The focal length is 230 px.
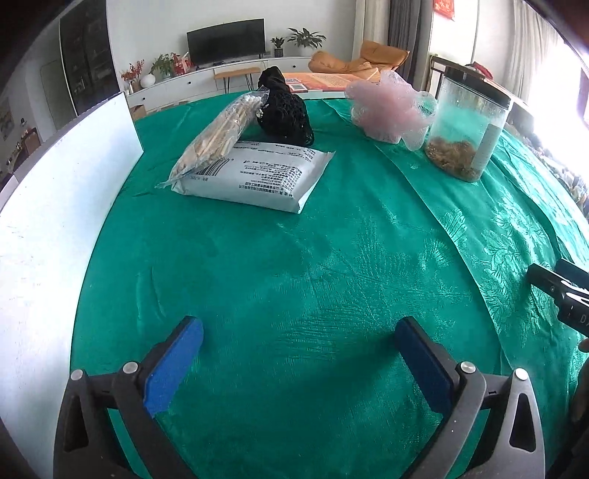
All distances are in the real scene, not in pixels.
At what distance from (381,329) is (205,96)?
2.82 m

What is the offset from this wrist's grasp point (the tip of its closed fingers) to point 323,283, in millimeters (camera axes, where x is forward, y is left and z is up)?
(-2, -14, 17)

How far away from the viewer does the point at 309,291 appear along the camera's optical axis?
12.6 cm

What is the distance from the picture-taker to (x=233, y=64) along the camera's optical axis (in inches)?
69.04

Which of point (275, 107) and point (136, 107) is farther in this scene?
point (136, 107)

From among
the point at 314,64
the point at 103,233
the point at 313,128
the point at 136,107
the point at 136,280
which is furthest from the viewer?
the point at 136,107

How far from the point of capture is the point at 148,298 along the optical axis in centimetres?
12.0

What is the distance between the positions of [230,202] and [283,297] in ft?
0.30

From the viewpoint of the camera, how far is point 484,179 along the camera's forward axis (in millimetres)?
208

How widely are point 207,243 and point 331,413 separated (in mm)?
128

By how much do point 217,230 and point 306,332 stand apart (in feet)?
0.30

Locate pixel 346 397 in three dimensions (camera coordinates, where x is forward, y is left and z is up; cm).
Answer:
(9.1, -2.3, -6.9)

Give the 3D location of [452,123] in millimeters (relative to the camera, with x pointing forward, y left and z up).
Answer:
(171, -165, 138)

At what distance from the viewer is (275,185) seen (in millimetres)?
152

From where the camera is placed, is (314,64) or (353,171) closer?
(353,171)

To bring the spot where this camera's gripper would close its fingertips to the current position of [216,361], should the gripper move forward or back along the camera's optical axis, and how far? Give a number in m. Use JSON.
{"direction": "back", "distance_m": 0.029}

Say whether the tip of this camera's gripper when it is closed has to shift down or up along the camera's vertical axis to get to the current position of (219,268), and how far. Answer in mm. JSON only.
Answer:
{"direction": "up", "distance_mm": 25}

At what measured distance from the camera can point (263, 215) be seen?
16.0 centimetres

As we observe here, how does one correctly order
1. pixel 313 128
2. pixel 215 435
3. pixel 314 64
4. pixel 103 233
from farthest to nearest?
1. pixel 314 64
2. pixel 313 128
3. pixel 103 233
4. pixel 215 435

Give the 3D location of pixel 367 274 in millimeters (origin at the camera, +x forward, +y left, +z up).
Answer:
(132, -41, -13)

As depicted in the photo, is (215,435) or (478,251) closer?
(215,435)

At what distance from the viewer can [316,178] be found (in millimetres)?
173

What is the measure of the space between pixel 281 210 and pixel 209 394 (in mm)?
128

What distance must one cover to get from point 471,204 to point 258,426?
24.9 cm

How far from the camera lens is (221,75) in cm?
172.9

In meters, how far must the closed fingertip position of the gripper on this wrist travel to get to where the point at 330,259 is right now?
0.04

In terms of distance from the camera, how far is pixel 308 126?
0.659 ft
